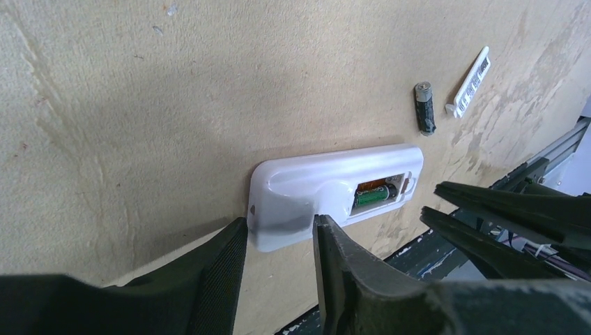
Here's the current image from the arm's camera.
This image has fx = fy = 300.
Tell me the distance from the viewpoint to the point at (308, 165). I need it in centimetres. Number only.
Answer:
15.0
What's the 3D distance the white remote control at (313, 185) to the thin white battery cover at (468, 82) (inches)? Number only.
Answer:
6.4
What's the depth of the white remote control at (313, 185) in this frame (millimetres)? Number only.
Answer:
151
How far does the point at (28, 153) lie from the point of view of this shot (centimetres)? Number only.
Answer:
9.3
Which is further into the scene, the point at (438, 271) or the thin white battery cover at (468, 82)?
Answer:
point at (438, 271)
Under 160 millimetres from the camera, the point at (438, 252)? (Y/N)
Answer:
N
